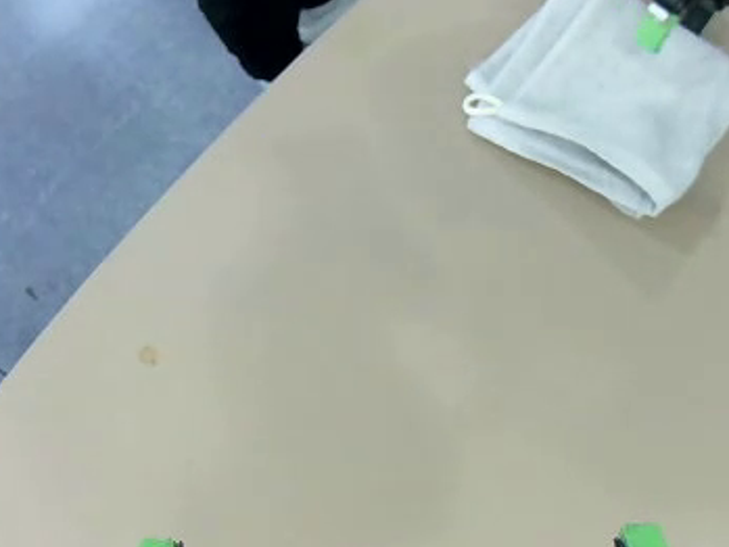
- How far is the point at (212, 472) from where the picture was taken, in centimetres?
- About 61.4 cm.
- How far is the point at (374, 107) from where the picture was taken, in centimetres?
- About 66.0 cm.
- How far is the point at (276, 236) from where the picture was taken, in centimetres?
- About 65.1 cm.
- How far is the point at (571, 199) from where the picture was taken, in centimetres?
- About 60.1 cm.
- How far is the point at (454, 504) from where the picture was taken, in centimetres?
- About 56.5 cm.
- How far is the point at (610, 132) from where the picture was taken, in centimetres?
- About 60.7 cm.
